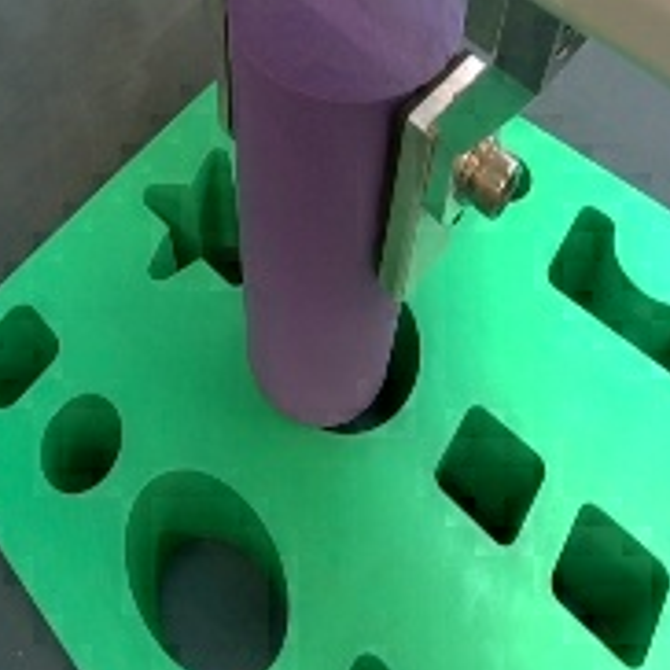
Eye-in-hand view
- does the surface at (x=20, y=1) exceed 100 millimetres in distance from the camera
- Yes
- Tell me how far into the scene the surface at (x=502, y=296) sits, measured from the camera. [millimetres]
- It's roughly 214 millimetres from the lens.
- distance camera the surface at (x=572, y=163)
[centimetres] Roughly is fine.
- About 24 centimetres from the camera.
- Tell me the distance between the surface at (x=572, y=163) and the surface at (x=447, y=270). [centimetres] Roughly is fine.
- Approximately 7 centimetres.
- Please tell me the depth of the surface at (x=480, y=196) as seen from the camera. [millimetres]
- The depth is 109 millimetres.
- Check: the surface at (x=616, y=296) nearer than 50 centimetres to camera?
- Yes
